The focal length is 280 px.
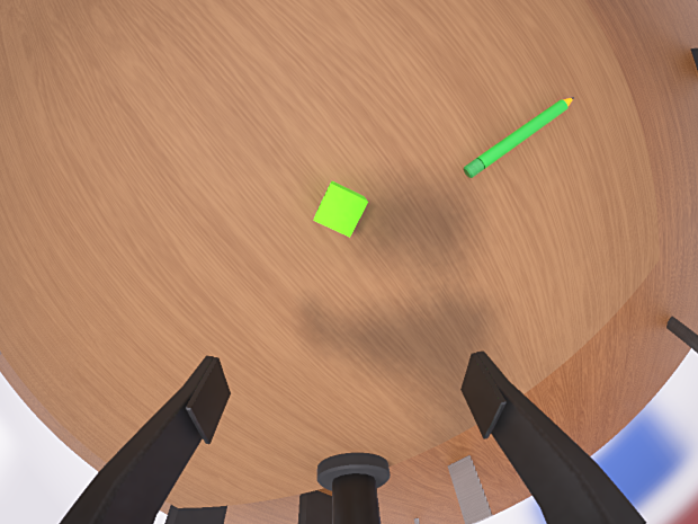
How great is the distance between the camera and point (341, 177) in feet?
0.531

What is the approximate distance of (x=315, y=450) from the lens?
0.856 feet

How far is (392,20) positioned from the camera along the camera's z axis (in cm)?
12.5

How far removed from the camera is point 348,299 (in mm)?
191

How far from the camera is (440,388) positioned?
0.231 metres

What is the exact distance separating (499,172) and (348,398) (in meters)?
0.220

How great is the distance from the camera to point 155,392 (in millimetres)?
226

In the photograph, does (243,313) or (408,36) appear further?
(243,313)

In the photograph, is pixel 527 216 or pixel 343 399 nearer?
pixel 527 216

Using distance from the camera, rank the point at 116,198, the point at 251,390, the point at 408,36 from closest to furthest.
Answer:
the point at 408,36
the point at 116,198
the point at 251,390

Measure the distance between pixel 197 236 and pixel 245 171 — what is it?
0.185 ft

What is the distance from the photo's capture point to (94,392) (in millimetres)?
233

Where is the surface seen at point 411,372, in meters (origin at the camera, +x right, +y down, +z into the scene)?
(0.054, 0.094, 0.220)

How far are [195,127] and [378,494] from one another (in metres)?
2.301

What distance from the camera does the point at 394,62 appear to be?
0.137 m

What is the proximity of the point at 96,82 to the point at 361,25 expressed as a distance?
0.675 feet

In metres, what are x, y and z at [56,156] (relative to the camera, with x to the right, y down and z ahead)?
(-0.258, -0.094, 0.133)

